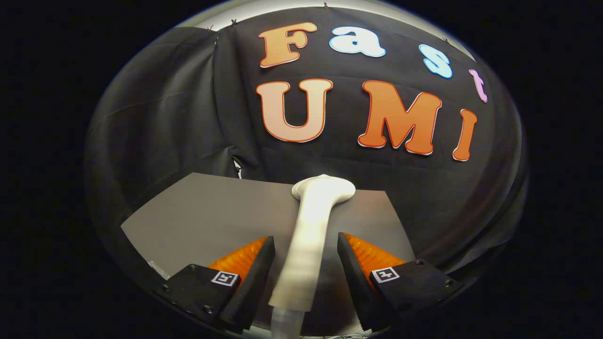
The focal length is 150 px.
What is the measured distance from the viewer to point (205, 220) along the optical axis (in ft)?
0.616

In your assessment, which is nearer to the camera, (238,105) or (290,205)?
(290,205)

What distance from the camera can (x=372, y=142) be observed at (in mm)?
598

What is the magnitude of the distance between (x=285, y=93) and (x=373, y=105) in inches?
15.23

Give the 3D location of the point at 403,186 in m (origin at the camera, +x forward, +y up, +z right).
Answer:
(0.640, -0.062, 0.472)

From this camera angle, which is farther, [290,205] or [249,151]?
[249,151]

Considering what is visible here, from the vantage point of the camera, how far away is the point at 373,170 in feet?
2.152

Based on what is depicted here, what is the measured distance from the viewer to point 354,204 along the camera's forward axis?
240 millimetres

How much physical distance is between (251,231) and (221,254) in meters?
0.055

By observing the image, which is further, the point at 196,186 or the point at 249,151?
the point at 249,151

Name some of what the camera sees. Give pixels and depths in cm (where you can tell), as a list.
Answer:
- pale ribbed hose (285, 325)
- white plastic garment steamer (308, 235): 14.7 cm
- flat grey tabletop (207, 212): 20.6 cm

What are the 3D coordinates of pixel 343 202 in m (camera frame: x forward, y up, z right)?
(0.246, -0.051, 0.063)

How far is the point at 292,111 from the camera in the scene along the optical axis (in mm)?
637

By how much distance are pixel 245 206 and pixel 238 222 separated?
0.040m

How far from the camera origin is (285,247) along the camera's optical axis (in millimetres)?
162

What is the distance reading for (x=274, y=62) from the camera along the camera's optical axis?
51.9 cm

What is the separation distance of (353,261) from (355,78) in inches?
26.80

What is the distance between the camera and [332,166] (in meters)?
0.711
